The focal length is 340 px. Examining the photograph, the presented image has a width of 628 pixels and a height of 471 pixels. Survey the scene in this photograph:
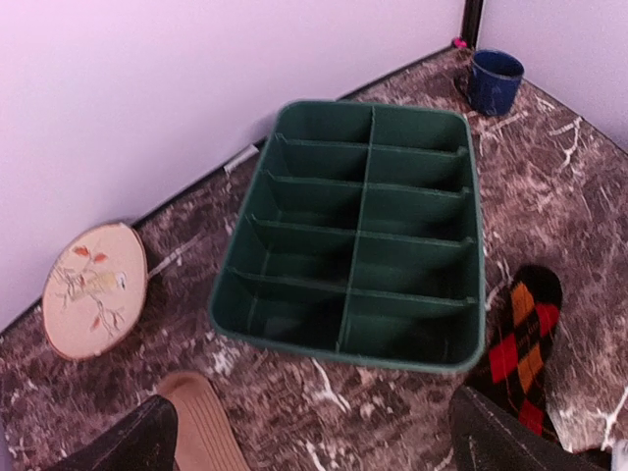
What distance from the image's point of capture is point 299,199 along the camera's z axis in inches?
15.65

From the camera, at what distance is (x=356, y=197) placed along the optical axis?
0.364 meters

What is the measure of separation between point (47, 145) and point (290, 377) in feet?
1.283

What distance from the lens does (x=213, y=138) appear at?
18.59 inches

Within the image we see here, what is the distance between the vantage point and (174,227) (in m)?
0.448

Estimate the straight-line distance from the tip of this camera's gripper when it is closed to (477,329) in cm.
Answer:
20.5

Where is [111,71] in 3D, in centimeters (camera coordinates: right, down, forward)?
(-22.4, -19.1, 31.2)

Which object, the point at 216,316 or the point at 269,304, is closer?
the point at 216,316

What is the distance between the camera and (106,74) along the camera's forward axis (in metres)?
0.310

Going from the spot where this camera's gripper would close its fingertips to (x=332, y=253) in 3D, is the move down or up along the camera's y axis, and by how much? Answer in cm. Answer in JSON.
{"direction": "up", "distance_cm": 3.6}

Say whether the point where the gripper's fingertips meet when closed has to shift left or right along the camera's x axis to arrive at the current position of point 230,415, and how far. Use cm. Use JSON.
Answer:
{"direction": "left", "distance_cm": 8.1}

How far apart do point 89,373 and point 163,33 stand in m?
0.429

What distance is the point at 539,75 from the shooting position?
54.4 centimetres

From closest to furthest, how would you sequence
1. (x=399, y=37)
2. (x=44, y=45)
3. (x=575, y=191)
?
1. (x=44, y=45)
2. (x=575, y=191)
3. (x=399, y=37)

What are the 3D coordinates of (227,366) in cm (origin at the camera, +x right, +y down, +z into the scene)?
(-8.5, 14.0, 33.9)

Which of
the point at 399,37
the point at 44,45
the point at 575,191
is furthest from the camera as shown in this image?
the point at 399,37

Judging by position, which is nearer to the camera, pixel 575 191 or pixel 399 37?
pixel 575 191

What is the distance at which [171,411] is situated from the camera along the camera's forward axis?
0.091 meters

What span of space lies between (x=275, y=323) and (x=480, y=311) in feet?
0.684

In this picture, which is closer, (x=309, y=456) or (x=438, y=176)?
(x=309, y=456)

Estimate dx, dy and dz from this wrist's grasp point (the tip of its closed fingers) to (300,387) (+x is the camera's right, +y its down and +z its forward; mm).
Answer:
(-7, 98, 225)

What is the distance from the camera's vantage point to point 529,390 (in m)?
0.255

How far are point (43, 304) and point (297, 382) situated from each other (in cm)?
37.8

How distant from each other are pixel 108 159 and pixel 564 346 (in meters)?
0.602

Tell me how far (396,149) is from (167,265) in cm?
32.1

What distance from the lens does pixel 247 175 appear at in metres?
0.475

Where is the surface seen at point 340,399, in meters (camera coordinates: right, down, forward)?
(0.035, 0.161, 0.306)
